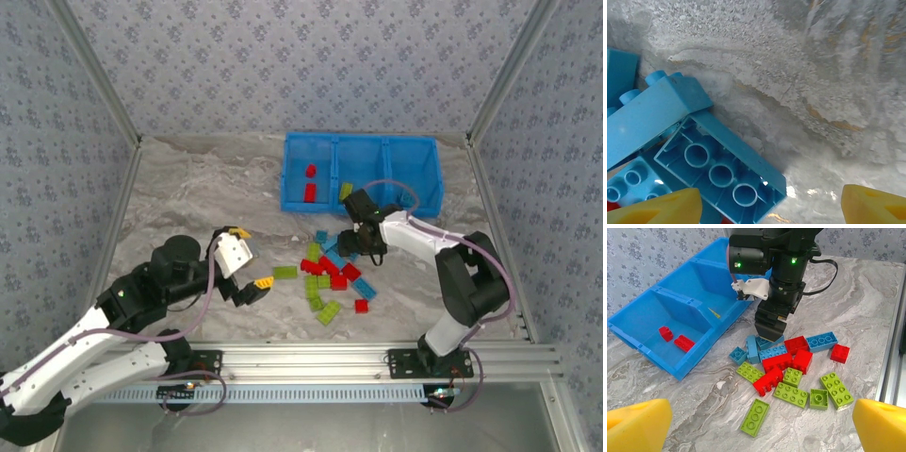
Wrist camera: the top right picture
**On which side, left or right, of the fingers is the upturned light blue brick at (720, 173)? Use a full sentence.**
With respect to the fingers, the upturned light blue brick at (720, 173) is located on the left.

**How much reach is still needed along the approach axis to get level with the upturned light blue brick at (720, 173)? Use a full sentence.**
For the fingertips to be even with the upturned light blue brick at (720, 173), the arm must advance 14 mm.

